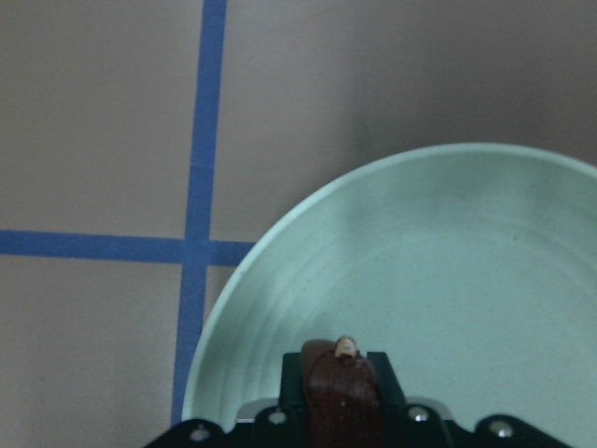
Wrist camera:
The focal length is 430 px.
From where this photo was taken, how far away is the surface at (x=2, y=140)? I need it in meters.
It's 0.178 m away.
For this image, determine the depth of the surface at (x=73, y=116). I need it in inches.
Roughly 7.0 in.
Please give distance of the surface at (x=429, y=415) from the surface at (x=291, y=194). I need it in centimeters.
Around 9.6 cm.
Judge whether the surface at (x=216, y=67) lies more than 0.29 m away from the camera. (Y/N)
N
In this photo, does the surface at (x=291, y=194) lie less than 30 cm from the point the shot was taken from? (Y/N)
Y
